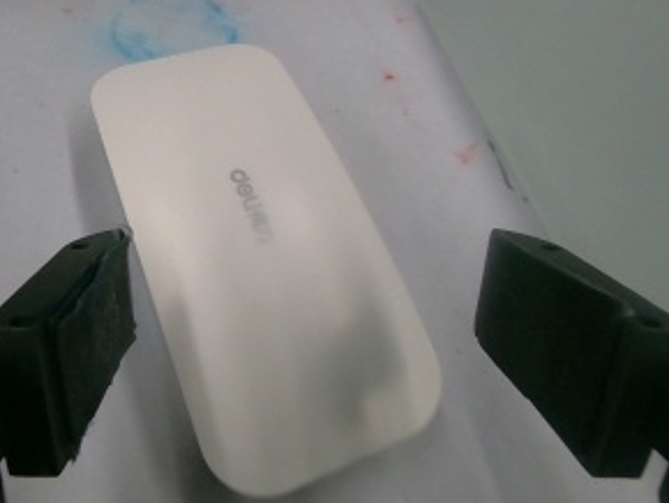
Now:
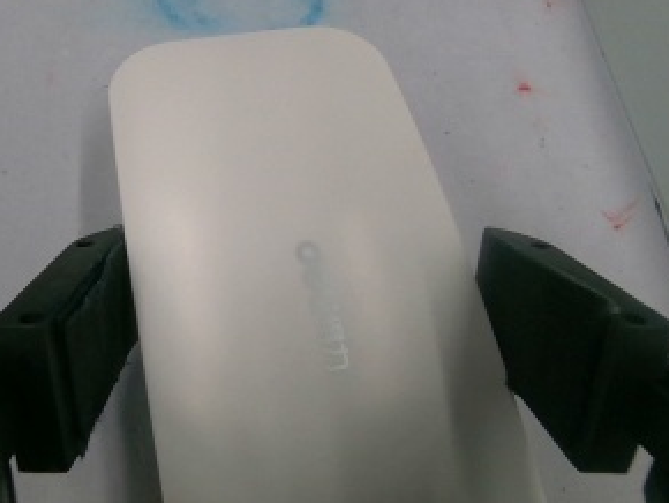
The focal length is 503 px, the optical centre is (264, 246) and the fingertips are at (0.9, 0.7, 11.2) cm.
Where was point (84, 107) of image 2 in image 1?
[69, 121]
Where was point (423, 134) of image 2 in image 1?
[319, 118]
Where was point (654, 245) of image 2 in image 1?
[491, 170]
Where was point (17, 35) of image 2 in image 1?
[12, 77]
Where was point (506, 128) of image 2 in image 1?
[379, 104]
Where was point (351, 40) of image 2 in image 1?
[257, 49]
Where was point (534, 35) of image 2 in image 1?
[391, 42]
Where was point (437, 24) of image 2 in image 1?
[321, 40]
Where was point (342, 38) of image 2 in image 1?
[251, 51]
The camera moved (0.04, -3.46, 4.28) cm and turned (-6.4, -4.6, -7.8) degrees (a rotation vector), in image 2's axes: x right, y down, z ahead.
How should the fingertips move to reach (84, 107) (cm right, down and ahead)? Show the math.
In image 1: (69, 121)
Lens distortion: small
Without the rotation = (69, 121) rotated by (6.4, 4.6, 7.8) degrees = (130, 40)
Disparity in y = 40 - 107 = -67 px
Pixels from centre = 40 - 246 = -206 px
Depth = (focal length * move down - pixels from centre * move ahead) / disparity = (503 * (-3.46) - (-206) * 4.28) / (-67) = (-1740.38 - (-881.68)) / (-67) = -858.7 / (-67) = 12.8 cm
Right of the camera = (x - centre x) * depth / focal length = (84 - 264) * 12.8 / 503 = -4.6 cm
Down from the camera = (y - centre y) * depth / focal length = (107 - 246) * 12.8 / 503 = -3.5 cm
From the fingertips = (right, down, depth) - fingertips = (-4.6, -3.5, 12.8) - (0.9, 0.7, 11.2) = (-5.5, -4.2, 1.6) cm
Between the fingers? no
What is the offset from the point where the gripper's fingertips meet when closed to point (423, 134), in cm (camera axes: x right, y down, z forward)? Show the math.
In image 1: (319, 118)
Lens distortion: small
Without the rotation = (319, 118) rotated by (6.4, 4.6, 7.8) degrees = (385, 66)
Disparity in y = 66 - 134 = -68 px
Pixels from centre = 66 - 246 = -180 px
Depth = (focal length * move down - pixels from centre * move ahead) / disparity = (503 * (-3.46) - (-180) * 4.28) / (-68) = (-1740.38 - (-770.4)) / (-68) = -969.98 / (-68) = 14.3 cm
Right of the camera = (x - centre x) * depth / focal length = (423 - 264) * 14.3 / 503 = 4.5 cm
Down from the camera = (y - centre y) * depth / focal length = (134 - 246) * 14.3 / 503 = -3.2 cm
From the fingertips = (right, down, depth) - fingertips = (4.5, -3.2, 14.3) - (0.9, 0.7, 11.2) = (3.6, -3.9, 3.1) cm
Between the fingers? no
